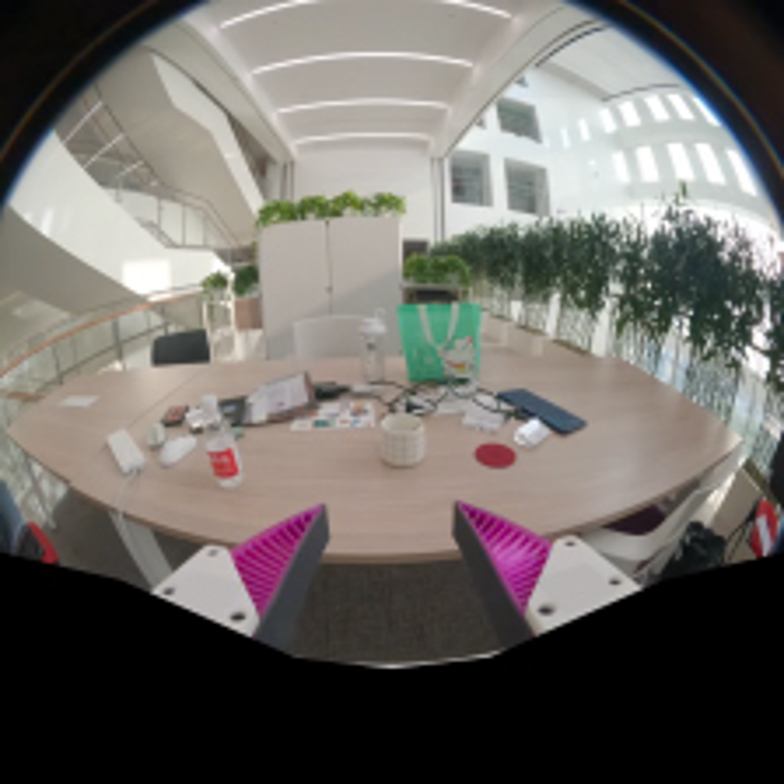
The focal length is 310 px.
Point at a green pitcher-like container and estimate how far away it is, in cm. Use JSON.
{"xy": [435, 337], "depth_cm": 91.2}
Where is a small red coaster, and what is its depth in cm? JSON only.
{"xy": [498, 453], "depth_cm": 59.9}
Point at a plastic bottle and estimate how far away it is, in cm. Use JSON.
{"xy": [222, 460], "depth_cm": 47.1}
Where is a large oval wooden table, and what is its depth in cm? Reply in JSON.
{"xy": [351, 484], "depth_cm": 52.4}
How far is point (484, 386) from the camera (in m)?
0.928
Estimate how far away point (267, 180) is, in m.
6.036
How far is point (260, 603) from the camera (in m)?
0.069
